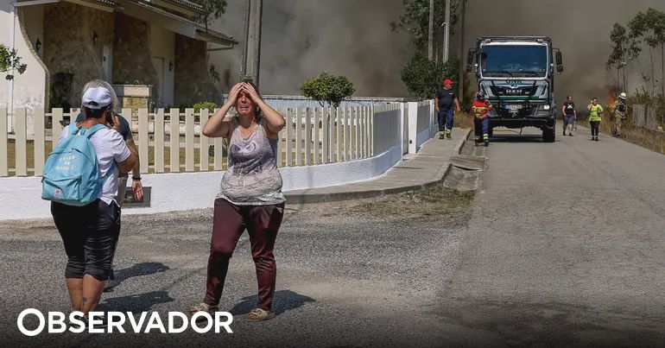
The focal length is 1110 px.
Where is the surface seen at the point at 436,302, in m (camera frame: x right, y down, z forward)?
(0.75, 0.93, 8.02)

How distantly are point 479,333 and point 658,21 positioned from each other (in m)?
59.0

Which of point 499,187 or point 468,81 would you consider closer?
point 499,187

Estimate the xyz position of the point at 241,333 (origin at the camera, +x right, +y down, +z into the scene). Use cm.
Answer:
(-57, 99, 691)

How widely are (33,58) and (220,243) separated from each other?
675 inches

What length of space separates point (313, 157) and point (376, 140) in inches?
128

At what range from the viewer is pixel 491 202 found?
15844 millimetres

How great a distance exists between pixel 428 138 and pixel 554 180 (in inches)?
507

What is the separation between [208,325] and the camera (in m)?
7.12

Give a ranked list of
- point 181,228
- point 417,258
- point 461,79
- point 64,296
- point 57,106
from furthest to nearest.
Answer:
point 461,79, point 57,106, point 181,228, point 417,258, point 64,296

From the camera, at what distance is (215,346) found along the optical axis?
6.52 metres

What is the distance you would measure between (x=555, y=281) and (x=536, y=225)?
13.4ft

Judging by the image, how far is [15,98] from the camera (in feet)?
76.9

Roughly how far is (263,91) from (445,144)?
72.7 feet

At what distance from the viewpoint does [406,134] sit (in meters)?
25.3

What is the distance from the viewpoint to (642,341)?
677 centimetres

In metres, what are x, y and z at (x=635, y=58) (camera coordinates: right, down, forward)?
(17.77, -6.79, 65.38)

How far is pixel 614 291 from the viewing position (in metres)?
8.60

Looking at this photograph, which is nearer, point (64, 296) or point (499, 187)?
point (64, 296)

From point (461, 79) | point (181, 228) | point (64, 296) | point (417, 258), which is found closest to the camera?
point (64, 296)

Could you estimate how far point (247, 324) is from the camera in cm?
720

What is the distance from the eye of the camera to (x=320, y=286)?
8719 mm

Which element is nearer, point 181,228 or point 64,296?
point 64,296
